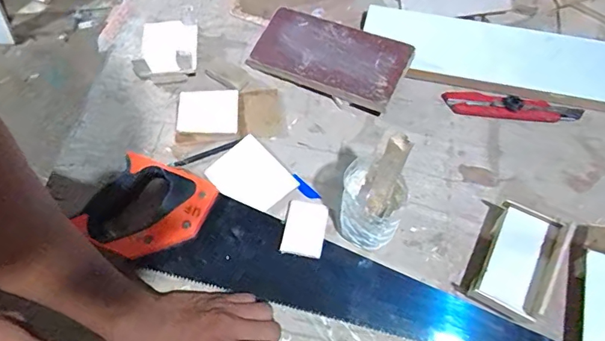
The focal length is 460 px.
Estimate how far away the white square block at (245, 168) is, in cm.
53.2
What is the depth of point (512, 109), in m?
0.56
